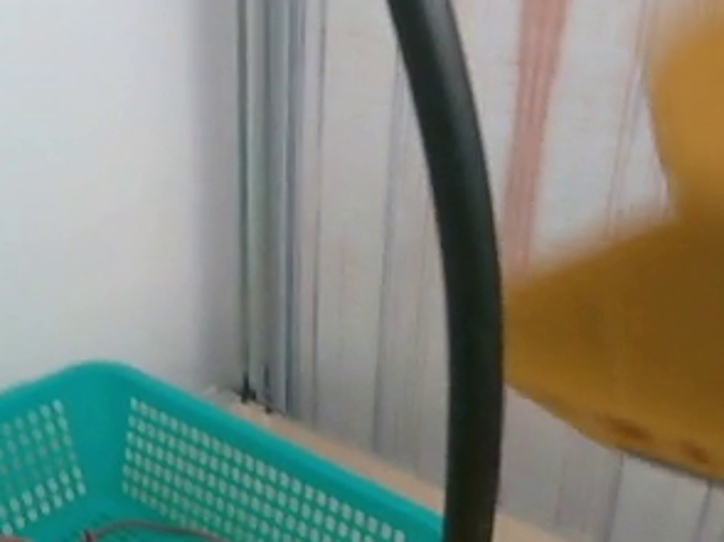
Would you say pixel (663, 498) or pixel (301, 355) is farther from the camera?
pixel (301, 355)
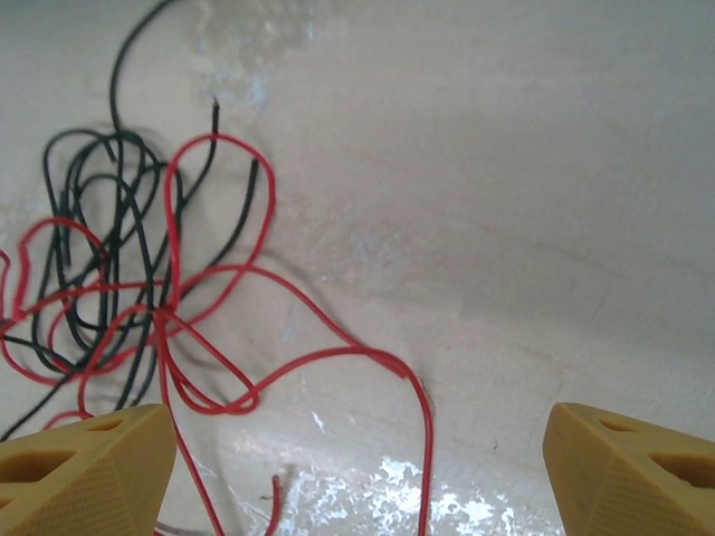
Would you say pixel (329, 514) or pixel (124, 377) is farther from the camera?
pixel (124, 377)
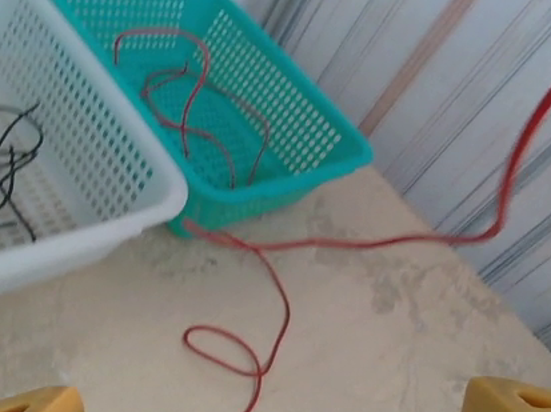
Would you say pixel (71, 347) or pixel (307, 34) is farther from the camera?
pixel (307, 34)
